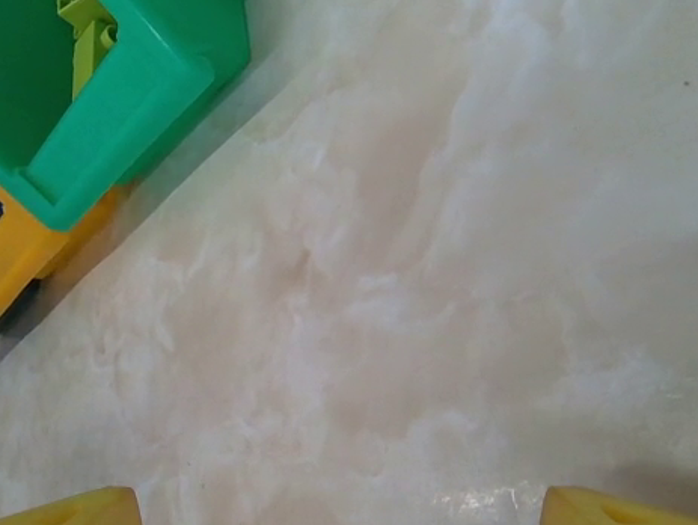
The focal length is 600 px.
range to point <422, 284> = 14.0 cm
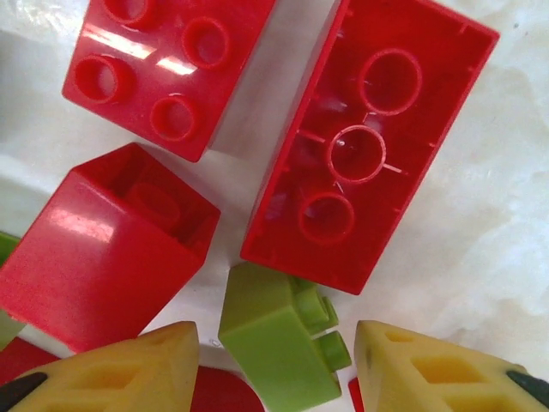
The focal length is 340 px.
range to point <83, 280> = 7.4 cm
